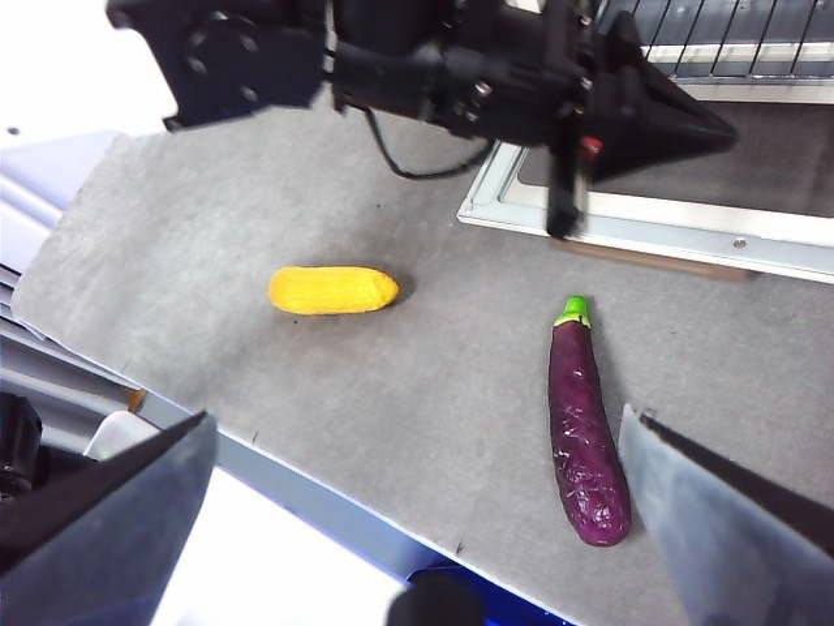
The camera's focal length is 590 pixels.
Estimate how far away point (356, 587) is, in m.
0.42
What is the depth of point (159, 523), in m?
0.10
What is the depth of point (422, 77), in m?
0.26
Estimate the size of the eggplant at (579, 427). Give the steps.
Actual size: about 15.2 cm
Edges: (556, 320), (605, 545)
Size in pixels = sqrt((605 - 556)^2 + (545 - 320)^2) = 230 px
